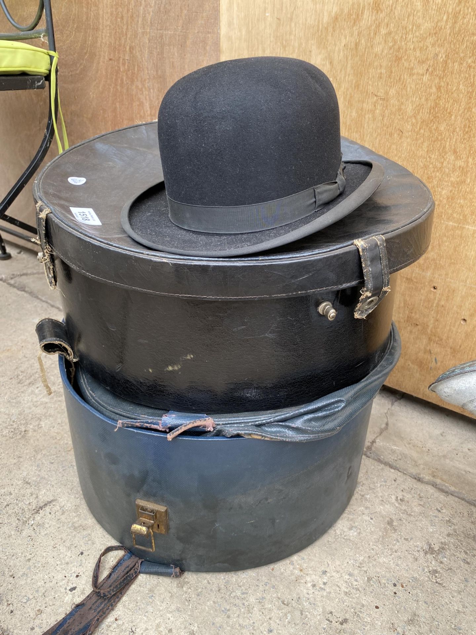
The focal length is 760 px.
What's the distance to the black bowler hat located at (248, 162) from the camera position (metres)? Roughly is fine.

0.76 metres

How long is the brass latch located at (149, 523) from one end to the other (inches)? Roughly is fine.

2 inches

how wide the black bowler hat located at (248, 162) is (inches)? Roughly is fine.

10 inches

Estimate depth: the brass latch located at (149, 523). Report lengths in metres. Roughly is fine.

0.88 metres

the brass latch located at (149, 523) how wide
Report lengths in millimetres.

38 millimetres

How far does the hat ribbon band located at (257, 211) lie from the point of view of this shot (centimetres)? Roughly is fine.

78 centimetres

